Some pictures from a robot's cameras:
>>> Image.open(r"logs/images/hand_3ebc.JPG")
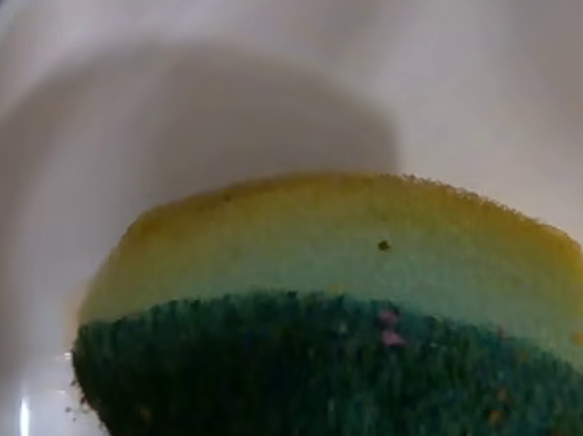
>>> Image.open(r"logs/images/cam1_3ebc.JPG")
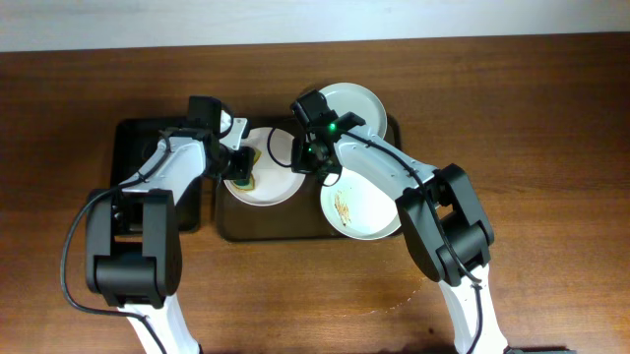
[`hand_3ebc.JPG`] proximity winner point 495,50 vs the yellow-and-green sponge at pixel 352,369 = The yellow-and-green sponge at pixel 352,369.
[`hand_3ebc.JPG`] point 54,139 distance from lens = 3 inches.
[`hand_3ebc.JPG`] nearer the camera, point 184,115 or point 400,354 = Point 400,354.
